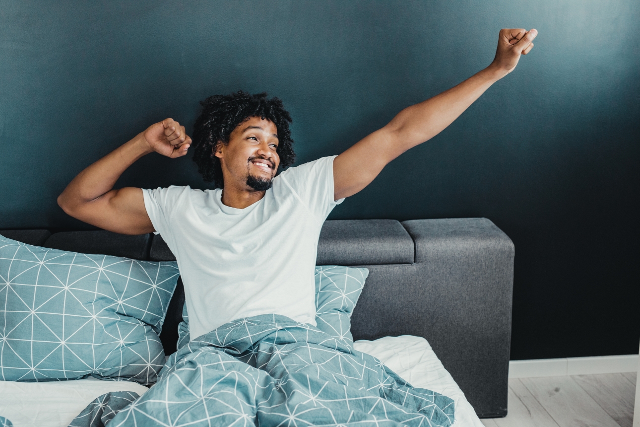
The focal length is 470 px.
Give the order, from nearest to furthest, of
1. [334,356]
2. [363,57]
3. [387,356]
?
[334,356], [387,356], [363,57]

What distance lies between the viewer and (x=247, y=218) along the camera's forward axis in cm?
156

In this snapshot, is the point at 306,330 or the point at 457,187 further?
the point at 457,187

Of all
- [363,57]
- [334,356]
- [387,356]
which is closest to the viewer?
[334,356]

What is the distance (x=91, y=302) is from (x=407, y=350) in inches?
42.3

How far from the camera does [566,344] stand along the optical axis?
2188 mm

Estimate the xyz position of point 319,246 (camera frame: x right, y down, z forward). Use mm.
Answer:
(-1, 122, 1756)

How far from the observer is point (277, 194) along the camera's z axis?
159cm

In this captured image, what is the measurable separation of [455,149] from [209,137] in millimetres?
1001

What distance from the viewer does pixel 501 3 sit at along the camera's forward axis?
6.05ft

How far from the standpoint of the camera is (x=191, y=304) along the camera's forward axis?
1.56 meters

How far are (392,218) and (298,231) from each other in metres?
0.64

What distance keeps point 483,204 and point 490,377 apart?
711 millimetres

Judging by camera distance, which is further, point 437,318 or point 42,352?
point 437,318

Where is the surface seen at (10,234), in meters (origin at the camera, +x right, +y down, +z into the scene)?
(-1.20, 0.08, 1.82)

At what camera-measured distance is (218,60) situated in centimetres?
183

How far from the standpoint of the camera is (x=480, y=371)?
187 cm

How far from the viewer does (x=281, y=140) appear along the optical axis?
5.94ft

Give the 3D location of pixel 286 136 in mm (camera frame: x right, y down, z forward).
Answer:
(-129, -296, 1808)

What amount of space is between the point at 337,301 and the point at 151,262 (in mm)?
684

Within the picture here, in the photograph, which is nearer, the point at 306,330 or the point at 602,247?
the point at 306,330

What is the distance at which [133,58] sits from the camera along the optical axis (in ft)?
5.96

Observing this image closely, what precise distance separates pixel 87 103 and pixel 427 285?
1503 mm
